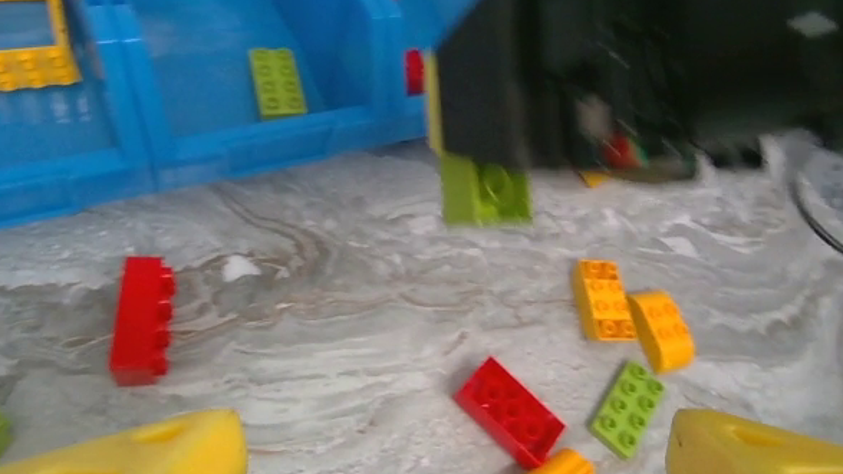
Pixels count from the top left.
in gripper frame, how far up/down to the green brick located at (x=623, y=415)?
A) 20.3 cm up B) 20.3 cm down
B
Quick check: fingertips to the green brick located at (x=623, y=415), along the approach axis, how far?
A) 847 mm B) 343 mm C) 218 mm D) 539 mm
C
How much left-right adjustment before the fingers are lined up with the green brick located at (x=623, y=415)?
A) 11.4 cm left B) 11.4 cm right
B
